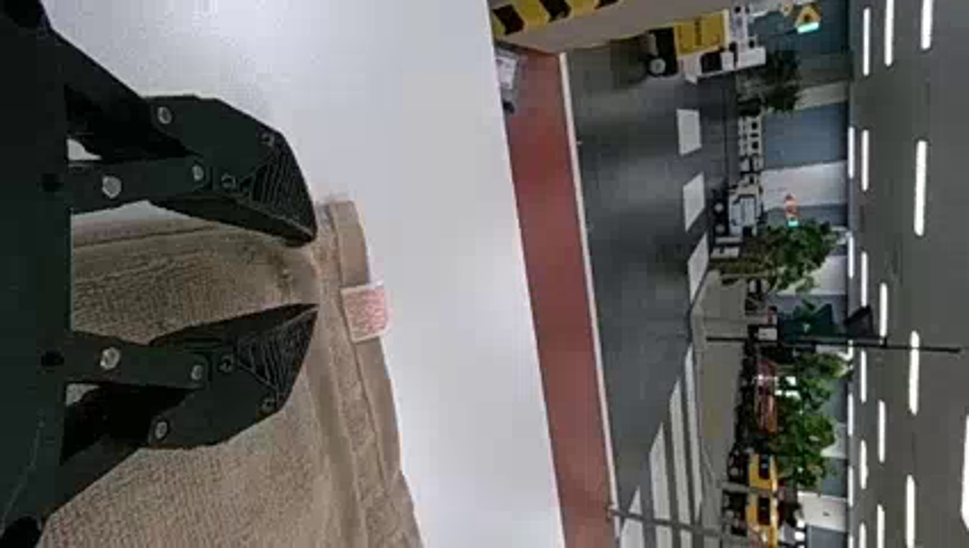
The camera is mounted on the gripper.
Question: narrower than 3 centimetres, the label?
Answer: yes

Question: Which is the closer of the two, the label or the towel?
Answer: the towel

